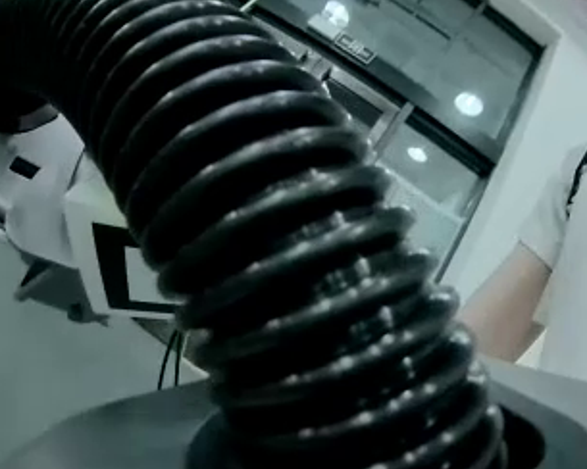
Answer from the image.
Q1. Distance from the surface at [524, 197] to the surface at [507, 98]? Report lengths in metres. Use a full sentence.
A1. The surface at [507, 98] and the surface at [524, 197] sit about 1.35 meters from each other.

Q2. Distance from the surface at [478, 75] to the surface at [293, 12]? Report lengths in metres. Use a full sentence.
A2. The surface at [293, 12] and the surface at [478, 75] sit about 1.95 meters from each other.

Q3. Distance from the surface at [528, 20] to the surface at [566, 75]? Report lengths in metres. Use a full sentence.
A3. The surface at [566, 75] and the surface at [528, 20] sit about 0.90 meters from each other.

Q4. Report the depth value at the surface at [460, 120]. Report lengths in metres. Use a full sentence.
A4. From the viewpoint of this photo, the surface at [460, 120] is 2.08 meters away.

